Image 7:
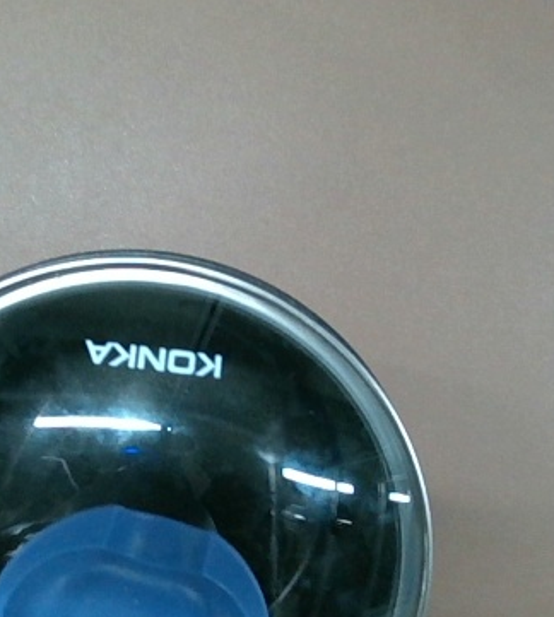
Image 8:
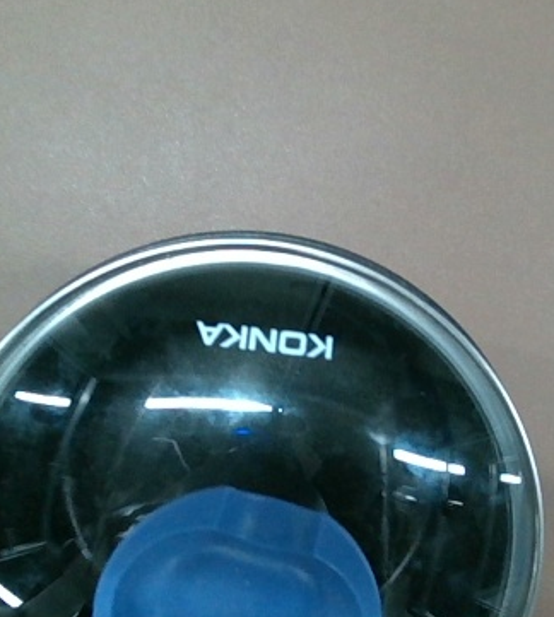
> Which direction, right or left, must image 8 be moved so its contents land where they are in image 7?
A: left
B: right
A: left
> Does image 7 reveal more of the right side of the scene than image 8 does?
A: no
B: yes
B: yes
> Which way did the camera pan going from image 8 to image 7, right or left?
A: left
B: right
B: right
